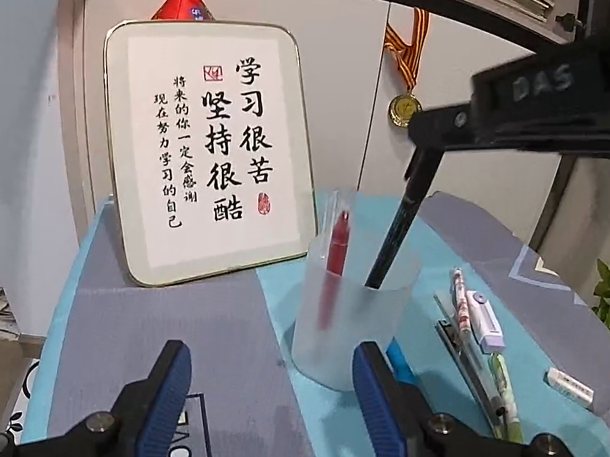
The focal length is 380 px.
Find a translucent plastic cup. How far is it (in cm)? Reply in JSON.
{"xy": [341, 315], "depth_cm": 21.4}
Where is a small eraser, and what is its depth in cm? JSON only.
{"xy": [558, 381], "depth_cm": 24.7}
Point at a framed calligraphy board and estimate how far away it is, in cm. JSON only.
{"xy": [208, 135], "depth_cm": 32.0}
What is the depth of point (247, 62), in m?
0.327
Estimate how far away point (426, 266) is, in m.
0.394
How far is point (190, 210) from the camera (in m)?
0.322
